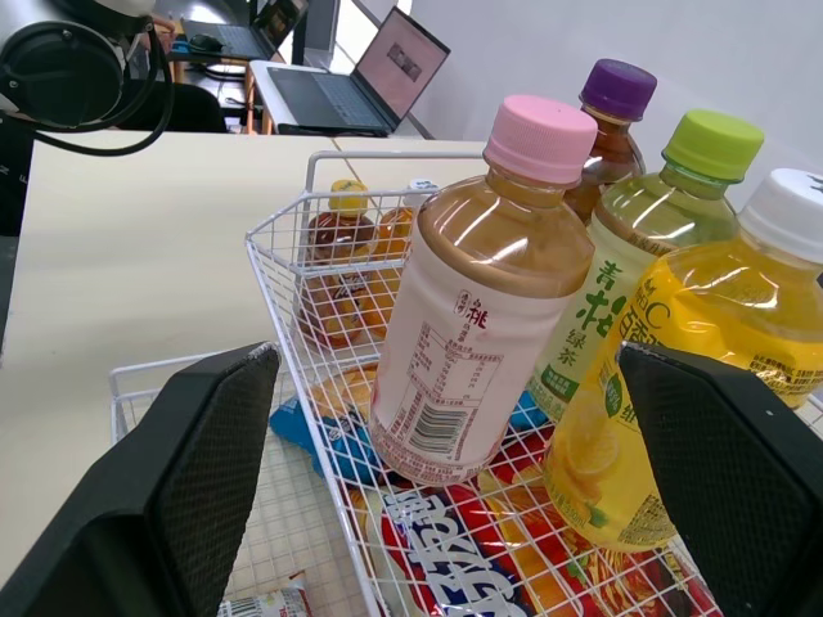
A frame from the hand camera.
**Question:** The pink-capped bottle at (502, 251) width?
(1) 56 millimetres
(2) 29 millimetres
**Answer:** 1

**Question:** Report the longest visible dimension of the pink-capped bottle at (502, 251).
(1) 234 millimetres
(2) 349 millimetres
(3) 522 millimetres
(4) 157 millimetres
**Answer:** 4

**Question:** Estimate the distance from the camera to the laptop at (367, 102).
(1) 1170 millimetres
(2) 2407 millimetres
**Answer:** 1

